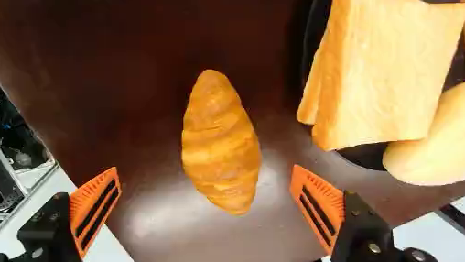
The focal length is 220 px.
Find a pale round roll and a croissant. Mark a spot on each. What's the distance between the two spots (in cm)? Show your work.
Pale round roll: pixel (454, 152), depth ≈ 18.4 cm
Croissant: pixel (221, 154), depth ≈ 16.8 cm
Difference across the image ≈ 20.6 cm
Depth difference = 18.4 − 16.8 = 1.6 cm
Distance = √(difference across the image² + depth difference²) = √(20.6² + 1.6²) = 20.7 cm
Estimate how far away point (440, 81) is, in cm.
17.0
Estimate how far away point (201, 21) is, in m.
0.17
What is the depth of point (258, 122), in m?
0.21
